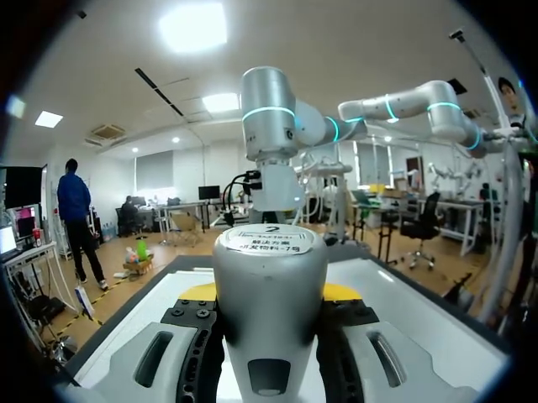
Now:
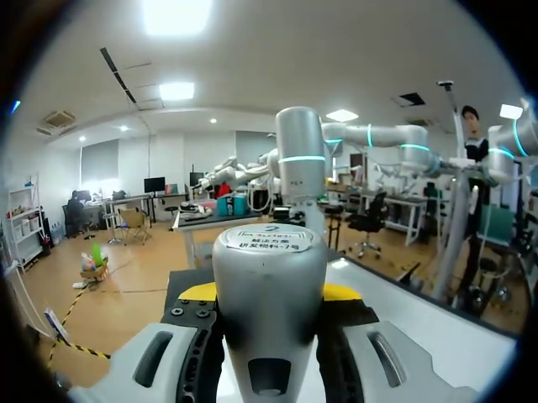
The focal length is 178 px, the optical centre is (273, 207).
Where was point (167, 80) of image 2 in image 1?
[209, 92]
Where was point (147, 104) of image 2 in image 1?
[195, 116]
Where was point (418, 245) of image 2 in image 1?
[473, 255]
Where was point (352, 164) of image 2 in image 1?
[409, 169]
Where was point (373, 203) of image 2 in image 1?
[427, 207]
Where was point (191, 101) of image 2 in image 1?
[238, 111]
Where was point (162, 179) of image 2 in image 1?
[217, 187]
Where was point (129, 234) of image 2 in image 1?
[180, 237]
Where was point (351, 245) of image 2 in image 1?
[404, 255]
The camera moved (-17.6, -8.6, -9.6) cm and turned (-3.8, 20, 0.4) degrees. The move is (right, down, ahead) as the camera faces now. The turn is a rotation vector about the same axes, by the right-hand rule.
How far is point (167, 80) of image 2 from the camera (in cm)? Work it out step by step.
Match in image 1: (209, 92)
Lens distortion: too large to triangulate
Depth by eye ≈ 182.3 cm
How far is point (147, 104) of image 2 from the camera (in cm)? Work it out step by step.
Match in image 1: (195, 116)
Lens distortion: too large to triangulate
Depth by eye ≈ 233.5 cm
